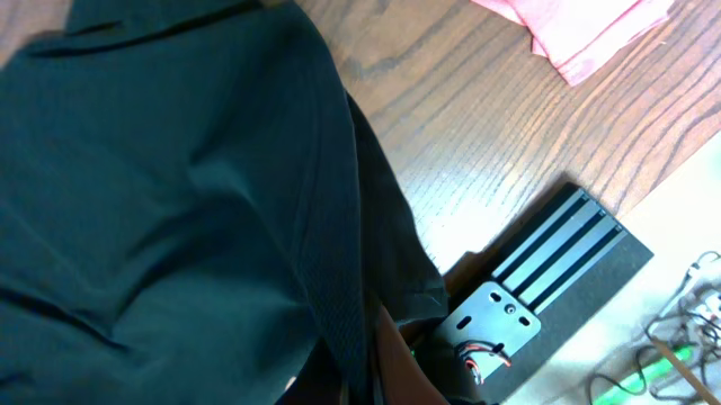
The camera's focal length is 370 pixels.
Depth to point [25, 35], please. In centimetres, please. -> 29.7 cm
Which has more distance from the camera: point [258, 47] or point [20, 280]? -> Point [20, 280]
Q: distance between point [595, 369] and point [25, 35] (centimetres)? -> 159.6 cm
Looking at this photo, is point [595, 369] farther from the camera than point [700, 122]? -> Yep
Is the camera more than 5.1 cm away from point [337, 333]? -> Yep
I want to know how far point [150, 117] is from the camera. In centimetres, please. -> 31.0 cm
